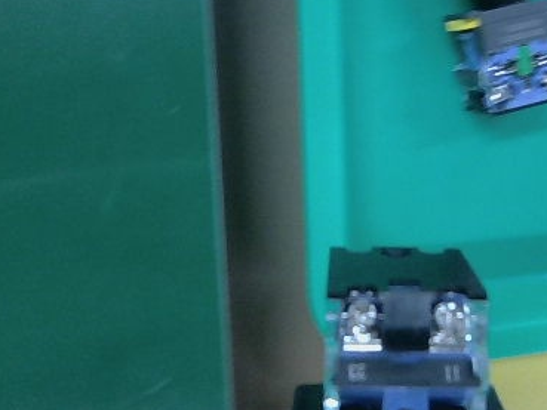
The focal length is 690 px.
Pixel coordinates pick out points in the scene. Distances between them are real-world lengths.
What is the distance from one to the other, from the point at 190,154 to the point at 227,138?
0.242ft

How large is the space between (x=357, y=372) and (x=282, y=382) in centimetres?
17.4

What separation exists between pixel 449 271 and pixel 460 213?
153 mm

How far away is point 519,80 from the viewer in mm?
248

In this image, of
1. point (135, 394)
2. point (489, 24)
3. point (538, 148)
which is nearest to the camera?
point (135, 394)

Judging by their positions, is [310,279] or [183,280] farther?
[310,279]

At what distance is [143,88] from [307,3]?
7.5 cm

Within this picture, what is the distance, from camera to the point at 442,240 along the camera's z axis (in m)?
0.286

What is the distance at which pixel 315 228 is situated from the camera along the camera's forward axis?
25.3 cm

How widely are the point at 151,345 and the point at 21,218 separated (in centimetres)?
5.1

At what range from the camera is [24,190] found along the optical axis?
0.645ft

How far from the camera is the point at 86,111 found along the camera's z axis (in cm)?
19.4

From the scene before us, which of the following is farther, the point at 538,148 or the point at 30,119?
the point at 538,148

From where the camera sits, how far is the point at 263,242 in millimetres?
281

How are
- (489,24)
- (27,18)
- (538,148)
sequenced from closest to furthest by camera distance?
(27,18) → (489,24) → (538,148)

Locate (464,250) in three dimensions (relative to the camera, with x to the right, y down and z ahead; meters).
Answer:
(0.081, 0.020, 0.287)

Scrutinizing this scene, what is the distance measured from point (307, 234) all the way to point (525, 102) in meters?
0.096

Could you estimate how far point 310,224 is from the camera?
252 millimetres

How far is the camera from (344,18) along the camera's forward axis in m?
0.265

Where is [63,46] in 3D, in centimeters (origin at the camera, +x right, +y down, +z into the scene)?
(-5.7, -4.3, 19.1)

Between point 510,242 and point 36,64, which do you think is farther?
point 510,242

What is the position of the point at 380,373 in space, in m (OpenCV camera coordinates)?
(0.019, 0.030, 0.123)

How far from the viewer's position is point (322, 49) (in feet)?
0.792
